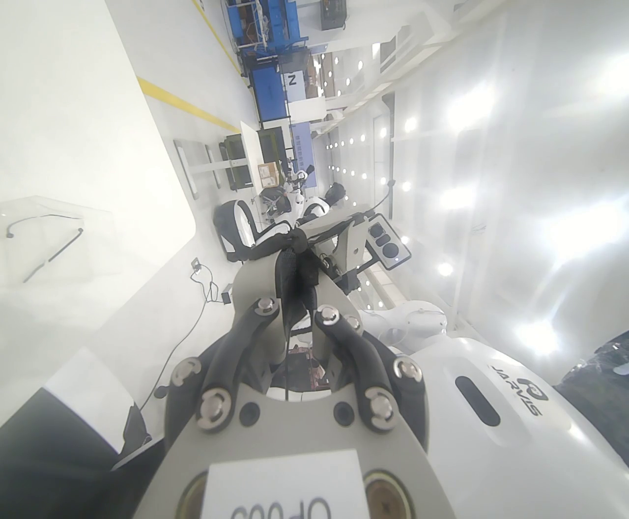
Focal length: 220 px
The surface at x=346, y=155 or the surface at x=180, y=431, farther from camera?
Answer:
The surface at x=346, y=155
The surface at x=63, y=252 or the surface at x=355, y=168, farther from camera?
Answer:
The surface at x=355, y=168
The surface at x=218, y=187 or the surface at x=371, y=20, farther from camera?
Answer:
The surface at x=371, y=20
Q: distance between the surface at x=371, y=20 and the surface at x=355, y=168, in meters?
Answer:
3.01 meters
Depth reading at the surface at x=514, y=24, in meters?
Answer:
3.05 meters
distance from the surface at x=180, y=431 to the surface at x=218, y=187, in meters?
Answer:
2.90 meters
